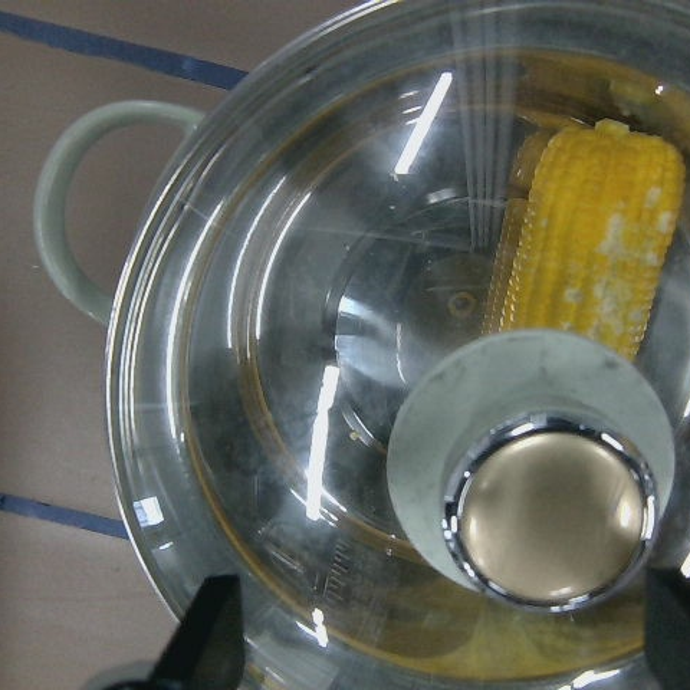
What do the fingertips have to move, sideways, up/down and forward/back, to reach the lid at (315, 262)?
left 4.3 centimeters, up 7.8 centimeters and forward 12.4 centimeters

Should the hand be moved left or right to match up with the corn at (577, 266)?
right

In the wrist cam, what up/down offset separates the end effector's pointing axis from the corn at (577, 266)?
up 7.6 centimeters

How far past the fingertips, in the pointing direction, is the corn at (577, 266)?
7.3 centimeters

